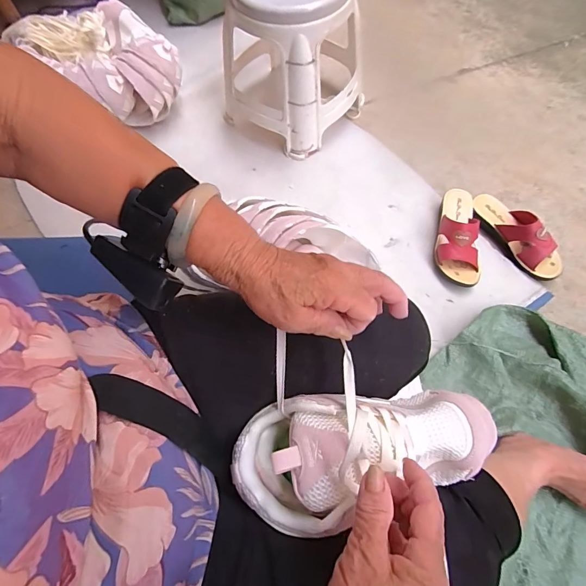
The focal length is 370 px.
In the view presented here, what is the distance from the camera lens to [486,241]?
0.814 m

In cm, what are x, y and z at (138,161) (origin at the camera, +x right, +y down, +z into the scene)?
(-10.5, -9.0, 25.5)

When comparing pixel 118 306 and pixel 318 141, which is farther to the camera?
pixel 318 141

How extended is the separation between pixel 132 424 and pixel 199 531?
107 millimetres

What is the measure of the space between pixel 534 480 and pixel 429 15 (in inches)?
51.96

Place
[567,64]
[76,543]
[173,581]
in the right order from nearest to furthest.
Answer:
[76,543]
[173,581]
[567,64]

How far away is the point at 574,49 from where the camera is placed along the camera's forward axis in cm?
106.8

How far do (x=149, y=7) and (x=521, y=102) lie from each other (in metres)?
1.196

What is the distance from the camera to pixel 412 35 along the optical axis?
1.153 m

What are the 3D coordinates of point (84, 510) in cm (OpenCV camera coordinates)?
(-11.0, 11.5, 19.7)

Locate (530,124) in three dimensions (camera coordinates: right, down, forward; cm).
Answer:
(60.9, -43.3, 96.0)

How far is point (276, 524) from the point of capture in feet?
1.009

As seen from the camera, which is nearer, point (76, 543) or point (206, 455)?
point (76, 543)

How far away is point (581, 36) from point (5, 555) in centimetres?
159.0

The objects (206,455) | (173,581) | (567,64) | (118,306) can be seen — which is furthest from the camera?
(567,64)

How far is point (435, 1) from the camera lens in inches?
47.32

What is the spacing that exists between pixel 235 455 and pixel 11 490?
0.192 metres

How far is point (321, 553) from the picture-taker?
29.3 cm

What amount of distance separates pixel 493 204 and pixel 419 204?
6.09 inches

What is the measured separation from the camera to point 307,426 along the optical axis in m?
0.304

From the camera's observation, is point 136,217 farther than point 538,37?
No

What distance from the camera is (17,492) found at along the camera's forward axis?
148 millimetres

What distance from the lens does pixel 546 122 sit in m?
0.967
